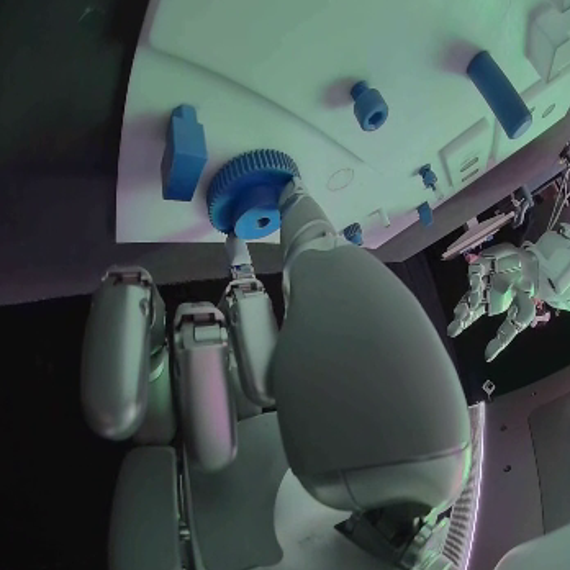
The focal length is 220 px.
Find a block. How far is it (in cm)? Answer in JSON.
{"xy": [182, 153], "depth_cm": 6.4}
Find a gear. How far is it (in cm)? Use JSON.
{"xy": [253, 194], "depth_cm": 11.9}
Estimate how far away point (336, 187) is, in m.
0.169
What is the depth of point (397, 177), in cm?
18.9
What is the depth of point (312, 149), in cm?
12.3
